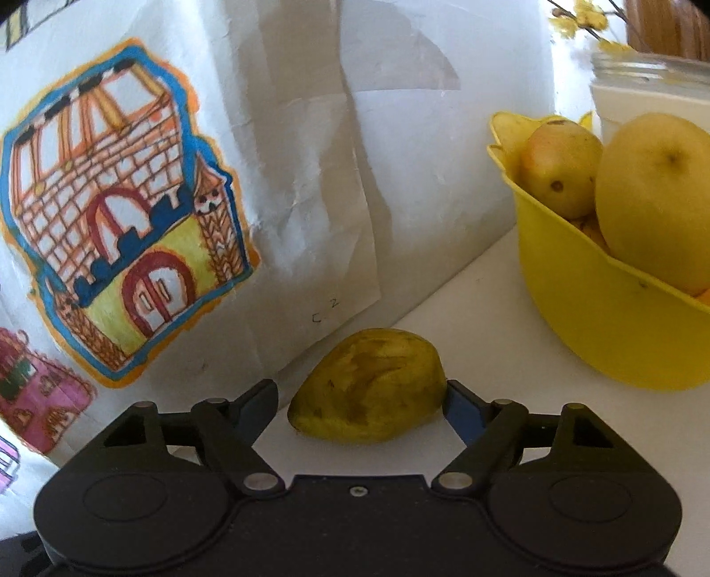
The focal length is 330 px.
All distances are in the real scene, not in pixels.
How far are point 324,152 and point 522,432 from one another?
117mm

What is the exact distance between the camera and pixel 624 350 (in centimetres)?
11.2

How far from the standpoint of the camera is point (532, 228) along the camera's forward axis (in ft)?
0.450

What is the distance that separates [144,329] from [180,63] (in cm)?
9.0

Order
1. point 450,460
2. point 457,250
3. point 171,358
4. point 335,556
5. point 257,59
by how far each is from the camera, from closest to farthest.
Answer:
1. point 335,556
2. point 257,59
3. point 171,358
4. point 450,460
5. point 457,250

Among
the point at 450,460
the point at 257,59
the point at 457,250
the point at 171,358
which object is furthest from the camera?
the point at 457,250

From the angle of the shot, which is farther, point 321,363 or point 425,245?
point 425,245

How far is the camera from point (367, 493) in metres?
0.053

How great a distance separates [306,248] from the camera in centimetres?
13.1

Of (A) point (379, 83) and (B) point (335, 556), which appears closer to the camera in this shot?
(B) point (335, 556)

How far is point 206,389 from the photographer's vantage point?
0.418 ft

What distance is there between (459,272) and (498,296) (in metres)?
0.034

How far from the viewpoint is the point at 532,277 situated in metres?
0.165

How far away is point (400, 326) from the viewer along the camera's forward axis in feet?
0.656

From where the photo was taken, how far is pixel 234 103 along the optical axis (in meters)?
0.087

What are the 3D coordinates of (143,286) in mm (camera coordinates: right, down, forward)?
(-72, -7, 95)

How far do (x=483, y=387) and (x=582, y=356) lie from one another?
0.056m

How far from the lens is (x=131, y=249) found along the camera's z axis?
0.285ft

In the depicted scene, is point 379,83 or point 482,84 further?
point 482,84

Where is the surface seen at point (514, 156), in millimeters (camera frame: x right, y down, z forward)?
(85, -82, 154)

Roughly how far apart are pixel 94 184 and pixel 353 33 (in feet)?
0.362

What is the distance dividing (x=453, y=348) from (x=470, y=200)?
0.090m

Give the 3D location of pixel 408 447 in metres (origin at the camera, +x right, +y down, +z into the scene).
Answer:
(0.023, 0.067, 0.147)
